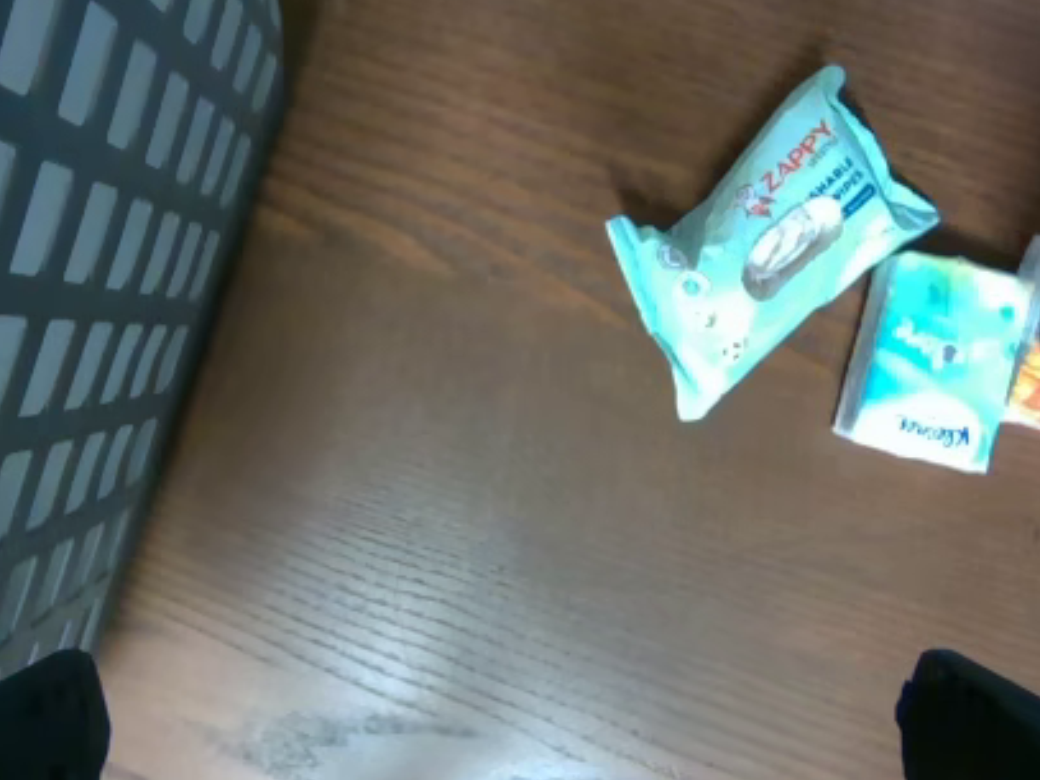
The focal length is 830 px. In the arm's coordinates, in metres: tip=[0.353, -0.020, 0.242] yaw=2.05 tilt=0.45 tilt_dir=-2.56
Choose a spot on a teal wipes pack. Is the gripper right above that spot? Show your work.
Teal wipes pack: pixel (808, 213)
Going straight down, the gripper lands at: (522, 483)
Gap right in the picture: about 0.102 m
Gap up in the picture: about 0.103 m
Picture right, in the arm's axes = (cos(yaw), sin(yaw)) = (cos(2.05), sin(2.05)) = (-0.461, 0.887)
Picture up, in the arm's axes = (-sin(yaw), cos(yaw)) = (-0.887, -0.461)
Move = gap right * picture right + gap up * picture up = 0.102 * (-0.461, 0.887) + 0.103 * (-0.887, -0.461) = (-0.138, 0.043) m
New position = tip + move = (0.353, -0.020) + (-0.138, 0.043) = (0.215, 0.023) m
Distance to move = sqrt((-0.138)^2 + 0.043^2) = 0.145 m
Lined up (within 0.02 m)? 0.145 >= 0.02, so no
